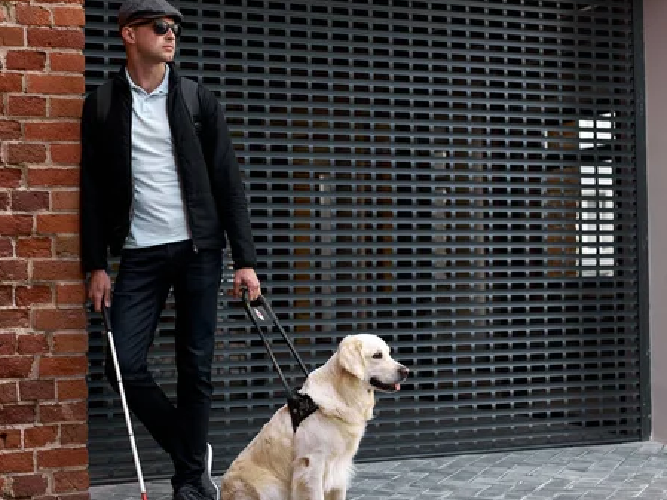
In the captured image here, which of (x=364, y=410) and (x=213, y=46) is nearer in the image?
(x=364, y=410)

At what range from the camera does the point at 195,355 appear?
19.7 feet

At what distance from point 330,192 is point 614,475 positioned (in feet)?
7.96

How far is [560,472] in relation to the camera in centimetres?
719

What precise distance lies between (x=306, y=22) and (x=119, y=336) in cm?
262

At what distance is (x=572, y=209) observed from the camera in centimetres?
826

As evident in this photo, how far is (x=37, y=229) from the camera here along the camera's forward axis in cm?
588

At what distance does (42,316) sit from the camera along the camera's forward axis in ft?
19.3

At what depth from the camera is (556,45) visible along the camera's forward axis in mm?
8255

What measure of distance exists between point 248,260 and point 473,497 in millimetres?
1791

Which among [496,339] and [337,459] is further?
[496,339]

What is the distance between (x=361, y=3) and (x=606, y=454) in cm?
331

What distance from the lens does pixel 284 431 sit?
18.7ft

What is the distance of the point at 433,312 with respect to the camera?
25.8ft

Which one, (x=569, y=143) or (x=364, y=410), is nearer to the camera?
(x=364, y=410)

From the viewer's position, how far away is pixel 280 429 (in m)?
5.71

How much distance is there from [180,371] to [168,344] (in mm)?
1139

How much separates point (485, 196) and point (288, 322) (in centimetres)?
160

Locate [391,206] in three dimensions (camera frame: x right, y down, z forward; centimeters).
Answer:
(37, -27, 773)

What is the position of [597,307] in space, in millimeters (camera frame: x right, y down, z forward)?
(1822, 399, 8314)

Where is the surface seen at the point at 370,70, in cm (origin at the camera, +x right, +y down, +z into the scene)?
(24, -114, 767)
